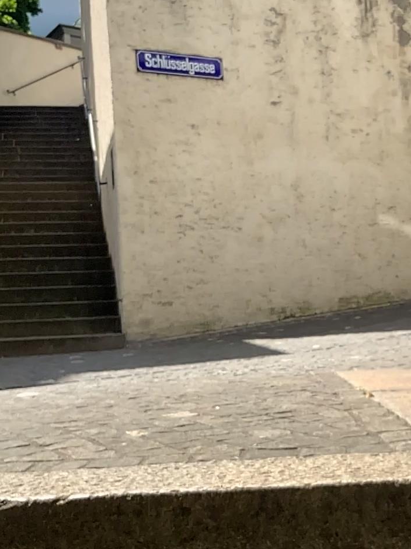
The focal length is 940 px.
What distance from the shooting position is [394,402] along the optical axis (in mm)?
2416

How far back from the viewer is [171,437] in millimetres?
2202

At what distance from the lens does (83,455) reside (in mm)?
2030

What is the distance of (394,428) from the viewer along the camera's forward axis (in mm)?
2105

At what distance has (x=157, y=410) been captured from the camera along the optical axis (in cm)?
261

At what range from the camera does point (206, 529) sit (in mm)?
1587

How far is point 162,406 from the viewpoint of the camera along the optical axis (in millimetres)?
2673
